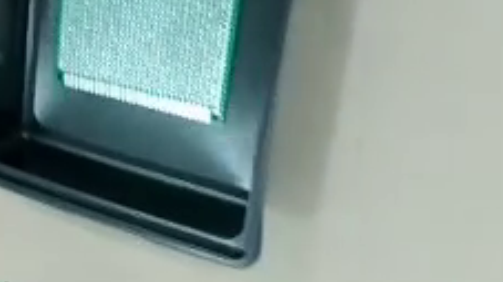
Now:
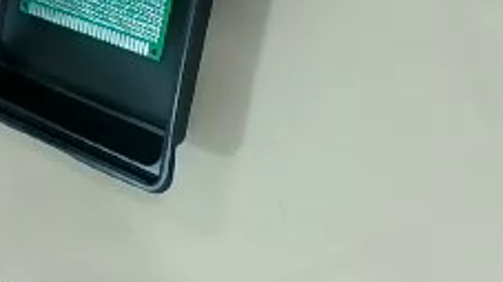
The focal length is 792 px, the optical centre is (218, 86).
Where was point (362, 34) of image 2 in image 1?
[447, 82]
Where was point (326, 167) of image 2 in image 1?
[417, 218]
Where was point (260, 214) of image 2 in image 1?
[348, 271]
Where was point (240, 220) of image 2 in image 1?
[326, 280]
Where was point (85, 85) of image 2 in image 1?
[140, 157]
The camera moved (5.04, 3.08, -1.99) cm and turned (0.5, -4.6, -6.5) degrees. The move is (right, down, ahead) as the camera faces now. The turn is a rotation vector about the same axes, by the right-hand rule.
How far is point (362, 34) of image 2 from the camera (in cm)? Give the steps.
Same point in image 1: (447, 82)
Lens distortion: too large to triangulate
Estimated depth ≈ 28.9 cm
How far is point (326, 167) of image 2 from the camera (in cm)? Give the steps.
Same point in image 1: (417, 218)
Lens distortion: too large to triangulate
Estimated depth ≈ 30.5 cm
